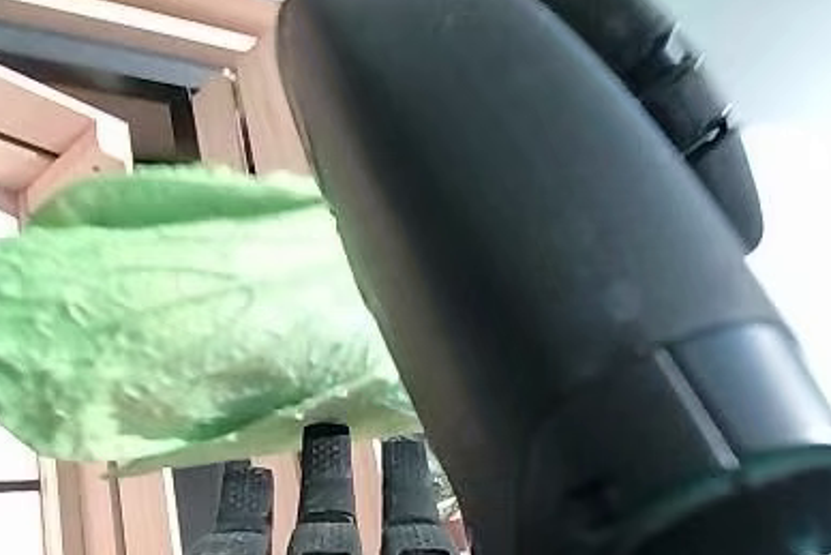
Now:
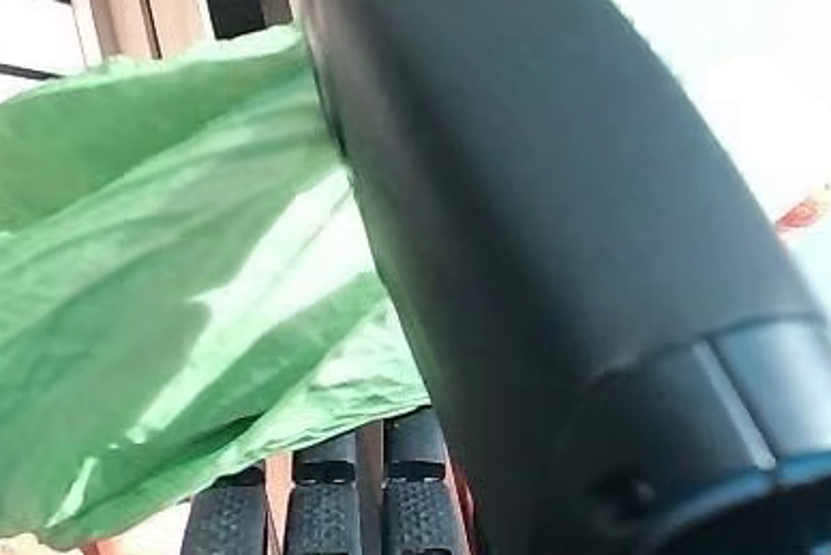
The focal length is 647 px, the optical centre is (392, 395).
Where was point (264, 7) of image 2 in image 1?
hidden
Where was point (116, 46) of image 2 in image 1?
hidden
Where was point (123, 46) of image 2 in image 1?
hidden
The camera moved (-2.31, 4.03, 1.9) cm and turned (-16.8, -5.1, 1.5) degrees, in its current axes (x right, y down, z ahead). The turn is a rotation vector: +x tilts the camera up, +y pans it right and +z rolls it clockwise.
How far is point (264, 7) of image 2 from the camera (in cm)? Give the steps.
In image 1: hidden, so can't triangulate
Depth ≈ 48.8 cm
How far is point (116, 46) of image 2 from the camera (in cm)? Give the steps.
In image 1: hidden, so can't triangulate
Depth ≈ 53.8 cm
